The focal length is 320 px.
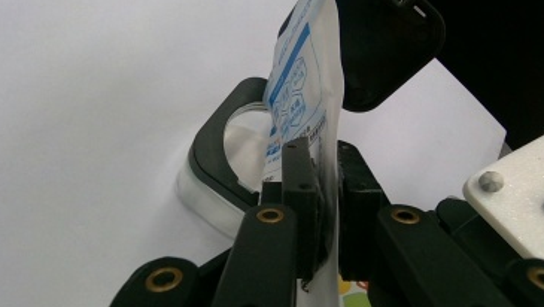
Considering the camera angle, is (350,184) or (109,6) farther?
(109,6)

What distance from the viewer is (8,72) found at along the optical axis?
22.2 centimetres

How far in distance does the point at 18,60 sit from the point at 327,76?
0.751 feet

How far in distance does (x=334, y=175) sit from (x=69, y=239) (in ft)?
0.604

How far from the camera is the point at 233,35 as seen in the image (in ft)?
1.005

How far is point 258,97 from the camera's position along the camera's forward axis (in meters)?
0.192

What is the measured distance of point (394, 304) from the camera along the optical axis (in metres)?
0.070

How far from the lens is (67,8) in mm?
254

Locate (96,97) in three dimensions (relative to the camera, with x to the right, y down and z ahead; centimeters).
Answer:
(-12.6, -4.0, 23.8)

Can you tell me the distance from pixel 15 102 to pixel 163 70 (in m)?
0.099

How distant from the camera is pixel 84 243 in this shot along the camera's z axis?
0.203 m

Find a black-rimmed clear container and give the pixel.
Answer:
(215,142)

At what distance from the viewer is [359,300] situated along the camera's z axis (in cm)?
24.9

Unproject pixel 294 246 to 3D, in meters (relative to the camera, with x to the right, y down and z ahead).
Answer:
(0.005, 0.019, 0.065)

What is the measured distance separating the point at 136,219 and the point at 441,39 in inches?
8.33

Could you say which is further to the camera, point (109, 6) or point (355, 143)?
point (355, 143)

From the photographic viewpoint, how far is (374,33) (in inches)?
6.66

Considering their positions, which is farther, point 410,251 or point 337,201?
point 337,201
